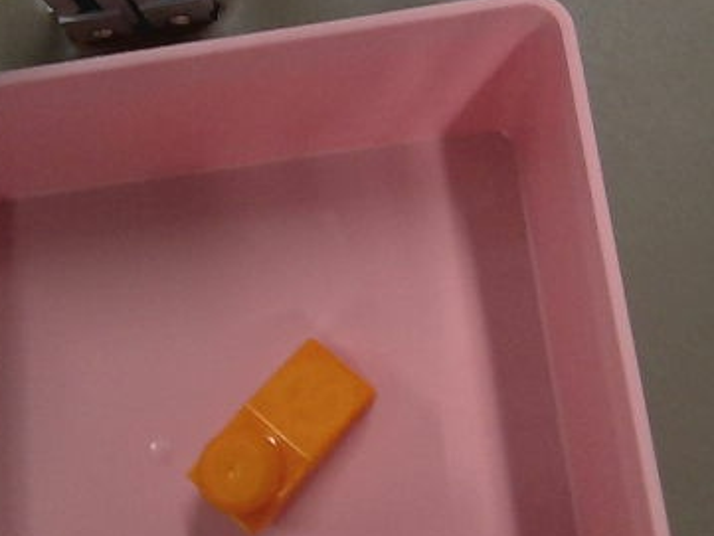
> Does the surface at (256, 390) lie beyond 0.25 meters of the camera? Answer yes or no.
Yes
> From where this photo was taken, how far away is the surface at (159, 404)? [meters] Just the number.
0.353
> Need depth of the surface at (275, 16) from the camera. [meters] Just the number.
0.378
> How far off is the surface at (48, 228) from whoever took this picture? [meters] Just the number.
0.369
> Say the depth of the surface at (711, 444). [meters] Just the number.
0.335
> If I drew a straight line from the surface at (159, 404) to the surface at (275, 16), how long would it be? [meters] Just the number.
0.165
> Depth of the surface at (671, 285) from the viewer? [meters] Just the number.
0.345
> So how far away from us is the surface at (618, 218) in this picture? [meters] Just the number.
0.351
